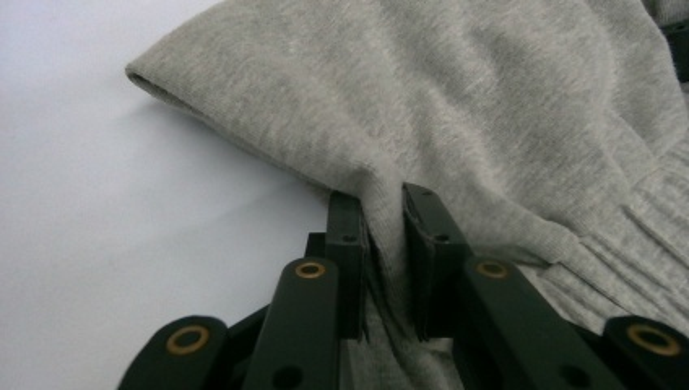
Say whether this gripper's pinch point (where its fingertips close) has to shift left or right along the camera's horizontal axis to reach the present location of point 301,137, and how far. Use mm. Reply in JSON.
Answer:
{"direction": "left", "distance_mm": 20}

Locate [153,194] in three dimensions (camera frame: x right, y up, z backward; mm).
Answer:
(-58, 0, -107)

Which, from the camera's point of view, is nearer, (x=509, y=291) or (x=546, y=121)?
(x=509, y=291)

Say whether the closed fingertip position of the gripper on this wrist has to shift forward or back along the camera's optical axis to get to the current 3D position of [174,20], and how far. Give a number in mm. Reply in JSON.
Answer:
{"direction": "forward", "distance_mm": 19}

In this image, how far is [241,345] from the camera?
6.3 centimetres

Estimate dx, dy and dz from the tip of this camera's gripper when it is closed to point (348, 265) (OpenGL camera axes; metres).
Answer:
(-0.009, -0.007, 0.040)

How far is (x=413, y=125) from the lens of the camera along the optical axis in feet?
0.317

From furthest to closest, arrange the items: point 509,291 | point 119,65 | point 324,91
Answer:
point 119,65
point 324,91
point 509,291

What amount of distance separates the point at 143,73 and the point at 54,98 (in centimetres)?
4.9

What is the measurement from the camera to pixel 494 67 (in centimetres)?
10.5

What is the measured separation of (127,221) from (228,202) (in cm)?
2.9

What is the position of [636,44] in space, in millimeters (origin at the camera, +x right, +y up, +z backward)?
(99, 51, -119)

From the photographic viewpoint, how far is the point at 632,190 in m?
0.090

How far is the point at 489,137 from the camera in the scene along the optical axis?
3.78 inches

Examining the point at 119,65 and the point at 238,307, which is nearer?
the point at 238,307

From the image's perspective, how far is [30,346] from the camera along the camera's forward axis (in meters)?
0.088

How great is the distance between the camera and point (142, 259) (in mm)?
100

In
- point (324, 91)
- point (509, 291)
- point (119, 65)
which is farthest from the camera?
point (119, 65)

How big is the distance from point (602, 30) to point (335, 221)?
0.385 ft

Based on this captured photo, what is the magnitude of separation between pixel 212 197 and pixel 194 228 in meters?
0.011

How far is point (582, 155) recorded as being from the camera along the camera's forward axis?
0.091 meters

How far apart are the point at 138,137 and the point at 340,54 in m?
0.070

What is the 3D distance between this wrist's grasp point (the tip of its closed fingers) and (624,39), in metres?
0.107

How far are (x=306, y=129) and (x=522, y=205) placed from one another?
0.056 metres

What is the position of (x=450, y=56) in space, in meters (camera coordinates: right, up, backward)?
(0.032, 0.042, -0.106)

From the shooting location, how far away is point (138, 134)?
0.371ft
